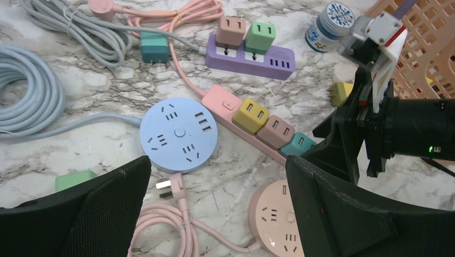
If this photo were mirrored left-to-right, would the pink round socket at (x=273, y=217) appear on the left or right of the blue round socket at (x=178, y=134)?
left
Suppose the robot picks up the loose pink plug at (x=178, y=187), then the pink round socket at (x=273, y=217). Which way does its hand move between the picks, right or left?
right
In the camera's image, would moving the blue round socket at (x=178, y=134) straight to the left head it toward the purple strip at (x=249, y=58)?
no
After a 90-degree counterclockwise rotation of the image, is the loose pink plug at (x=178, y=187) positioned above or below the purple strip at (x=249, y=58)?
below
